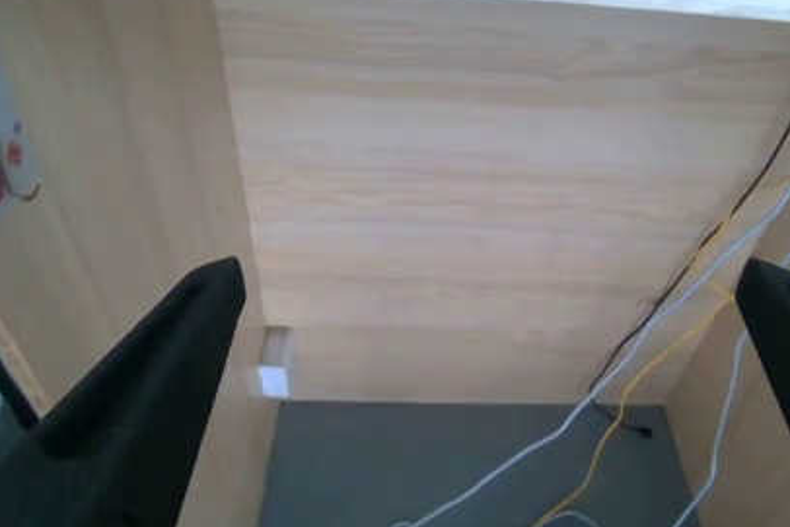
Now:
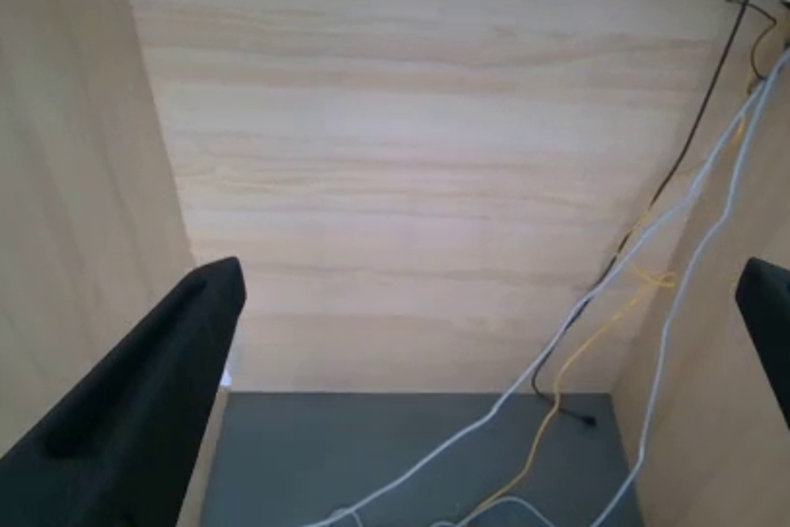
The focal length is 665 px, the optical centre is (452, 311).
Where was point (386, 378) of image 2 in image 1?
[440, 389]
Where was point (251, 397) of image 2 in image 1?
[310, 406]
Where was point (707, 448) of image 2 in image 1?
[784, 467]
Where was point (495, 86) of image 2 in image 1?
[580, 98]
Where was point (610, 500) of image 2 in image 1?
[671, 515]
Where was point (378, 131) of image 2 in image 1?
[457, 143]
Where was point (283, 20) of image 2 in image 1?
[370, 31]
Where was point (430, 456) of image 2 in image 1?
[488, 468]
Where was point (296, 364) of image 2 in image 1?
[351, 375]
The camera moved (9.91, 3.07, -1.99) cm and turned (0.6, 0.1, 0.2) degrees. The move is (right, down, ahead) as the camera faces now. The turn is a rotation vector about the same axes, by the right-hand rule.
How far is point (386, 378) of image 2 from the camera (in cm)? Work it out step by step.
In image 1: (440, 389)
Lens distortion: small
Without the rotation = (440, 389) rotated by (-0.6, -0.1, -0.2) degrees = (439, 396)
Parallax in x = 439 - 386 = 53 px
Pixels from centre = 439 - 452 = -13 px
Depth = (focal length · move right - pixels from centre · move ahead) / parallax = (665 · 9.91 - (-13) · (-1.99)) / 53 = (6590.15 - 25.87) / 53 = 6564.28 / 53 = 123.9 cm
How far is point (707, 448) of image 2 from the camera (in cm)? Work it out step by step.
In image 1: (784, 467)
Lens distortion: small
Without the rotation = (784, 467) rotated by (-0.6, -0.1, -0.2) degrees = (784, 473)
Parallax in x = 784 - 707 = 77 px
Pixels from centre = 784 - 452 = 332 px
Depth = (focal length · move right - pixels from centre · move ahead) / parallax = (665 · 9.91 - 332 · (-1.99)) / 77 = (6590.15 - (-660.68)) / 77 = 7250.83 / 77 = 94.2 cm
